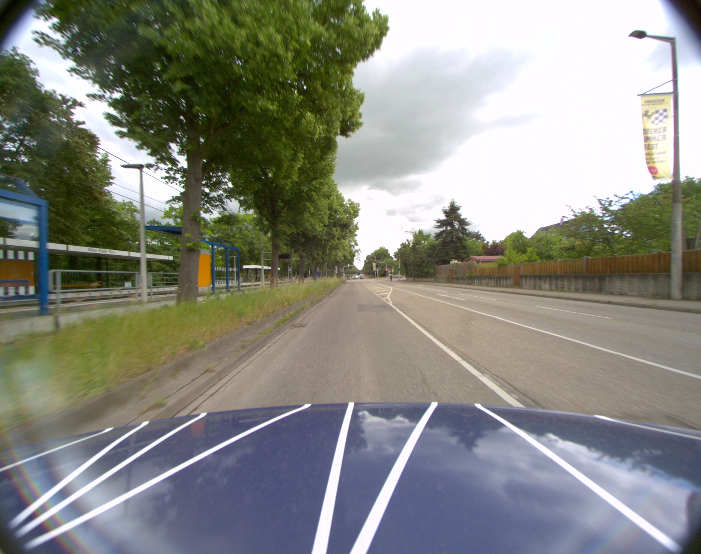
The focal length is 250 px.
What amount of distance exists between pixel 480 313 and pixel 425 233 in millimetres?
47401

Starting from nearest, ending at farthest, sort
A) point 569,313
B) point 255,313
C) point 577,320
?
point 255,313 → point 577,320 → point 569,313

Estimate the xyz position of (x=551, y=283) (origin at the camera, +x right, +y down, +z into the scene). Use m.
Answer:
(13.95, 0.28, 17.16)

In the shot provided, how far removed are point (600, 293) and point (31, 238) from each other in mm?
22058

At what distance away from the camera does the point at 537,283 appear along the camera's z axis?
18.5 metres

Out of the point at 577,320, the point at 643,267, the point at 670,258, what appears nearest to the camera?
the point at 577,320

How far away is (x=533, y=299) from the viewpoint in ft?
46.3

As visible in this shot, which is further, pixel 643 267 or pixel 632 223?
pixel 632 223

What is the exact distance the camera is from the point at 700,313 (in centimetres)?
776

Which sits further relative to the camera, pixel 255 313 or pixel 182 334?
pixel 255 313

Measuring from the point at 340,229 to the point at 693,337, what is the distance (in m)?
18.0

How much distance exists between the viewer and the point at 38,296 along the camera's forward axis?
4.78 metres

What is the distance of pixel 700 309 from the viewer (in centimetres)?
837

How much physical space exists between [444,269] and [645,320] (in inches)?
1223

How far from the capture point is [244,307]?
7.23 m

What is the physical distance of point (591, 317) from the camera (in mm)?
8305

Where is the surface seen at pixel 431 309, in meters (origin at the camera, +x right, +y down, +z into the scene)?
(3.65, 1.36, 11.24)

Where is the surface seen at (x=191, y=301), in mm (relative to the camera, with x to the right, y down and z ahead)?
(-4488, 616, 6900)

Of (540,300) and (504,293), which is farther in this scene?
(504,293)

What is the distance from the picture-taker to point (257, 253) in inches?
1838

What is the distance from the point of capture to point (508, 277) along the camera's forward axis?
72.3ft

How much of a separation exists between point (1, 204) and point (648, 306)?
59.5 feet

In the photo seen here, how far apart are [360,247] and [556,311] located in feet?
176
